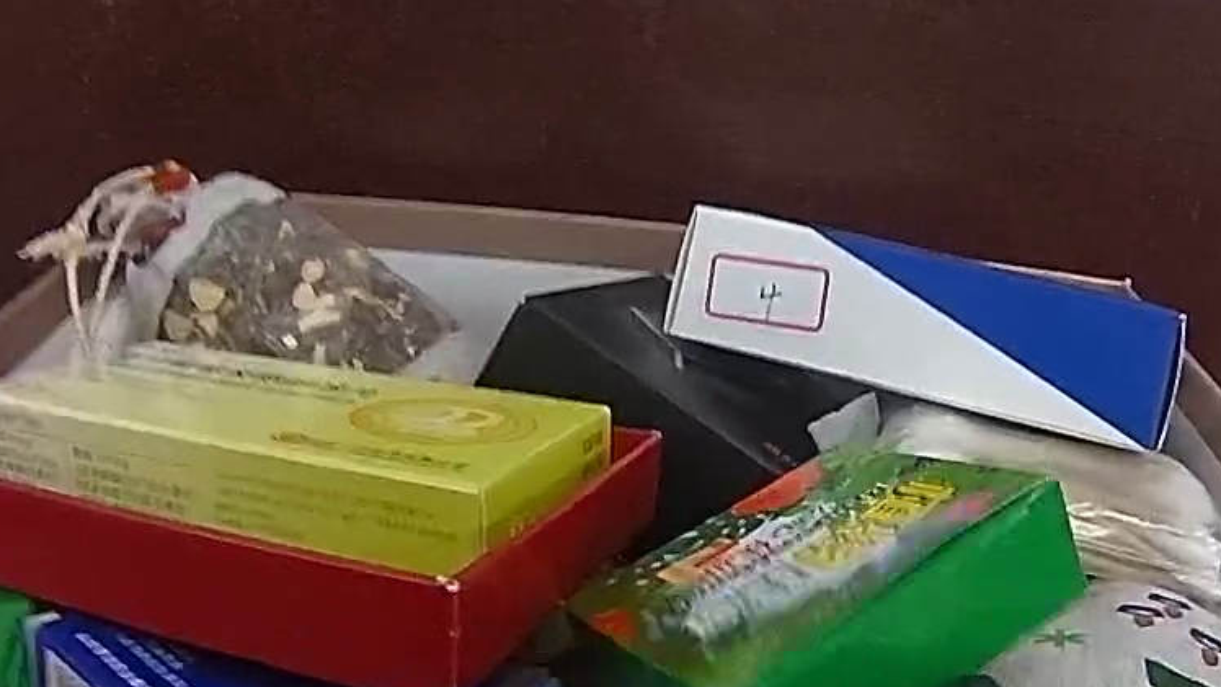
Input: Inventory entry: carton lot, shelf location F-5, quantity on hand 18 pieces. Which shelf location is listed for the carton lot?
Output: The carton lot is listed at shelf location F-5.
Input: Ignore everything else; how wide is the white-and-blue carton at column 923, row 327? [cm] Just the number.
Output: 3.2
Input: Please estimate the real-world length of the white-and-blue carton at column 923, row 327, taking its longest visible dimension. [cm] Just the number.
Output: 11.5
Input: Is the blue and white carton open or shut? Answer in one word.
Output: Shut
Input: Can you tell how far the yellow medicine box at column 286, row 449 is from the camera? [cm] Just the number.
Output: 18.7
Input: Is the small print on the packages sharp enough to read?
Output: No, most of the small print is too blurry to read.
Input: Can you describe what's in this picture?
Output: A collection of colorful cartons is piled together in a larger container with a pale lining, against a dark reddish-brown background. There are yellow, green, black, and blue-and-white boxes, along with a red tray-like box. A clear pouch of dried, plant-like pieces tied with pale cord sits at the back left.
